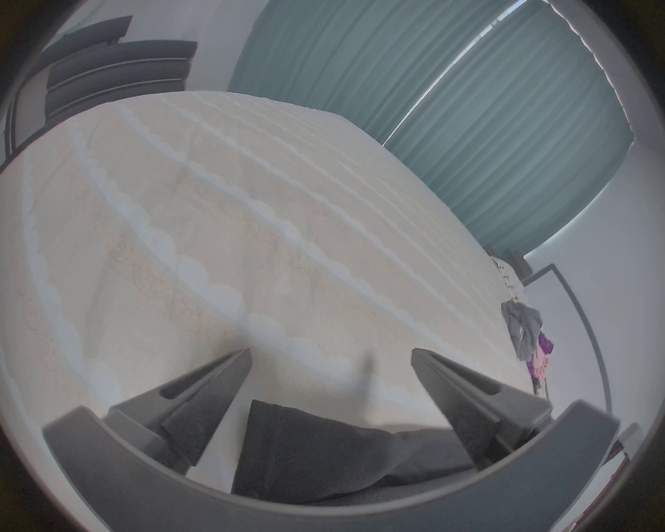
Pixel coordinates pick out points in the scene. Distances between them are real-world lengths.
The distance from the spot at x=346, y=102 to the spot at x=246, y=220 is 158.6cm.
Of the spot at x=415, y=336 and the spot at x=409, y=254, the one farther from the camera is the spot at x=409, y=254.
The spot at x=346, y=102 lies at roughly 110.5cm from the camera.
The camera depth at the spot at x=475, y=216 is 130.7cm.
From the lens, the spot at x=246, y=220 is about 13.2cm away.
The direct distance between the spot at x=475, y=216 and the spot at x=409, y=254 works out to 161.4cm.
